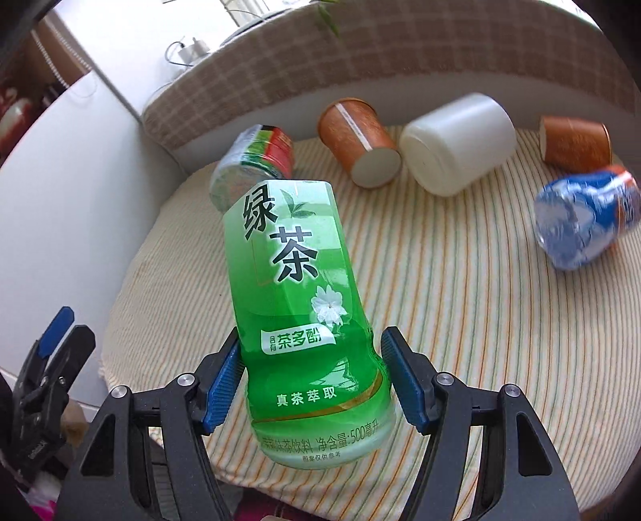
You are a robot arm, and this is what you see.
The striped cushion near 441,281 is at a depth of 0.158 m.
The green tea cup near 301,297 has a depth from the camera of 0.086 m.
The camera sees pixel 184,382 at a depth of 0.069 m.
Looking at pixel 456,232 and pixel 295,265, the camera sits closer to pixel 295,265.
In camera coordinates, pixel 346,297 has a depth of 0.090 m.
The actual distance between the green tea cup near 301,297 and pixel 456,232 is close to 0.149 m.
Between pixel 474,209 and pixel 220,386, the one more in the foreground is pixel 220,386.
